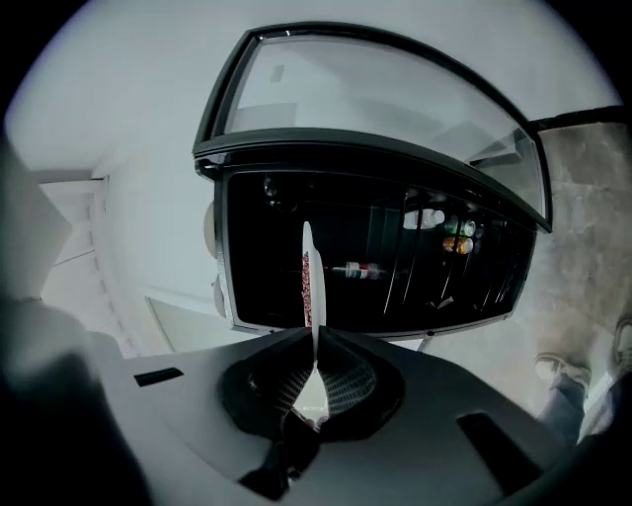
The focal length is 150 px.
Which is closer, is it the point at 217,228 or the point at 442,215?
the point at 217,228

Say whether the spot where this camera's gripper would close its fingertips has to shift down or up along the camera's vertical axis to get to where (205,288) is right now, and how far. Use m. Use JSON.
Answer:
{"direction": "down", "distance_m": 0.141}

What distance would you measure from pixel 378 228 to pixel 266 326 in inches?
19.54

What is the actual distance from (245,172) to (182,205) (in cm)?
67.8

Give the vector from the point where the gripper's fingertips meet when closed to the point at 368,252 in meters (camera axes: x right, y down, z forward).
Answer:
(0.209, -0.059, 0.465)

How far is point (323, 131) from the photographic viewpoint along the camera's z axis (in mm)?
159

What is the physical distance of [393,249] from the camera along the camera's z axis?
0.564 m

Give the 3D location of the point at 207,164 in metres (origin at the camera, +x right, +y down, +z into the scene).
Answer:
(-0.190, -0.155, 0.201)

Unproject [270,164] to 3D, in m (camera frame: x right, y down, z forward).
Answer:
(-0.080, -0.152, 0.225)

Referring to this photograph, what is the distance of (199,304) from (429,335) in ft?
3.694

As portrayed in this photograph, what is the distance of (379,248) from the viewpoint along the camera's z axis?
56.5 centimetres

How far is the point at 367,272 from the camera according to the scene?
0.538m

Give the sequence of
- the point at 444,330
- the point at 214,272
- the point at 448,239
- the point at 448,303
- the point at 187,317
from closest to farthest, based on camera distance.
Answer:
the point at 444,330 → the point at 448,303 → the point at 448,239 → the point at 214,272 → the point at 187,317

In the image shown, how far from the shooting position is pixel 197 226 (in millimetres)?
623

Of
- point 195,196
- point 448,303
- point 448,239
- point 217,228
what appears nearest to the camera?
point 217,228

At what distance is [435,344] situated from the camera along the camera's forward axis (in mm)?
760

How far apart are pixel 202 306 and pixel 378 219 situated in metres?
1.074

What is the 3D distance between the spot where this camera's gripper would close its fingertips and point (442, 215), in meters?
0.489

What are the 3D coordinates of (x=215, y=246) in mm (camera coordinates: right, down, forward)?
(-202, -15, 263)

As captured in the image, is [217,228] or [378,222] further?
[378,222]

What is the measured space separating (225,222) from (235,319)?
0.715 feet

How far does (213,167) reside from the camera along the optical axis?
21.9 centimetres

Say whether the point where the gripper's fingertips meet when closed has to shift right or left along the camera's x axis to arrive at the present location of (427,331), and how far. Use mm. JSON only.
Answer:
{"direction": "right", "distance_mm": 287}

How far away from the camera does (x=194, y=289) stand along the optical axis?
737mm

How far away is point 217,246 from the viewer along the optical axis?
26.3 centimetres

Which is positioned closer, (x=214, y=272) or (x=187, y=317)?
(x=214, y=272)

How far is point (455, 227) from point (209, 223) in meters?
0.773
